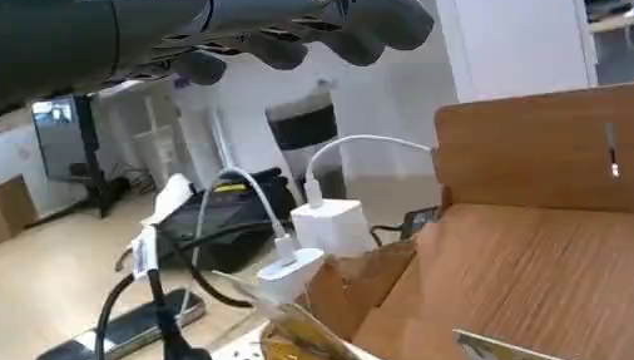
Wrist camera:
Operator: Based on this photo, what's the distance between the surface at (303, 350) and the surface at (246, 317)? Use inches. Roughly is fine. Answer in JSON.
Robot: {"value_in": 9}
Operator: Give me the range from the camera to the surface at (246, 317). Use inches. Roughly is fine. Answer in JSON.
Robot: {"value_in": 18}
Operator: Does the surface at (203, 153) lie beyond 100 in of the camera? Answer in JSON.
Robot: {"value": false}
